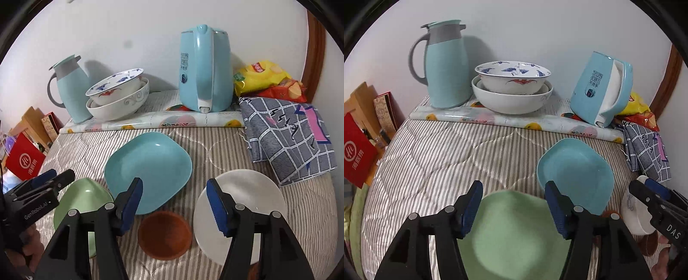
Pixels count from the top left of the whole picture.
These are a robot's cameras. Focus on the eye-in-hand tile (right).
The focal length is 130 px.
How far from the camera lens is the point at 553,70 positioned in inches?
13.83

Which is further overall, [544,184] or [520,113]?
[520,113]

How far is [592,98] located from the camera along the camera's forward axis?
272mm

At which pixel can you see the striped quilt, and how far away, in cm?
(434, 160), 22.4 cm

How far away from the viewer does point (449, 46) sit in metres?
0.20

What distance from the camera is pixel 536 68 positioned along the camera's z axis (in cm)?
31.4

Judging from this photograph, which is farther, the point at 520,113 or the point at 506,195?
the point at 520,113

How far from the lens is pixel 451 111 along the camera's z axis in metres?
0.28

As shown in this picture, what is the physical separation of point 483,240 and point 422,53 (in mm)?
548

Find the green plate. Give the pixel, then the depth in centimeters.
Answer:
(516, 237), 15.0 centimeters

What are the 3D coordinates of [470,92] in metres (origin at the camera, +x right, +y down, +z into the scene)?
(-0.126, -0.164, 0.345)

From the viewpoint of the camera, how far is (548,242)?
145 millimetres

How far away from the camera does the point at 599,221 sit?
0.209ft

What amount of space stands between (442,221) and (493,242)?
4.47 inches

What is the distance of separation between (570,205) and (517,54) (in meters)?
0.40

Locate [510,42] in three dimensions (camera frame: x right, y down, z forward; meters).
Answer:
(-0.011, -0.309, 0.292)

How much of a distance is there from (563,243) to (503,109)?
258mm

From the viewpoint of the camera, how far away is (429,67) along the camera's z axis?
0.725ft

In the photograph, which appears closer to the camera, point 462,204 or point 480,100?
point 462,204
